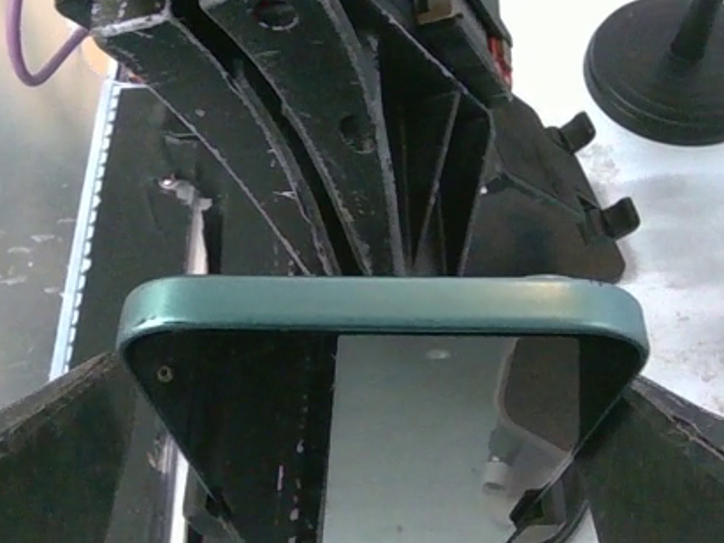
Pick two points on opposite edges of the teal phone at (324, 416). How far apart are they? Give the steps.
Physical size ≈ 6.9 cm
Edges: (162, 416), (601, 418)
Size in the image = √((601 - 162)² + (418 - 416)²) = 439 px
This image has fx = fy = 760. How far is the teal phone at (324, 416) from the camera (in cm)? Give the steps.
Depth = focal length × physical size / size in the image = 760 × 6.9 / 439 = 11.9 cm
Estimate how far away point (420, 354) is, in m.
0.099
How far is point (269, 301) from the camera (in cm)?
9.3
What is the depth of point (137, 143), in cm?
46.9
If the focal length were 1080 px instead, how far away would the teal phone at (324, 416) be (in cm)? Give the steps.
Depth = focal length × physical size / size in the image = 1080 × 6.9 / 439 = 17.0 cm
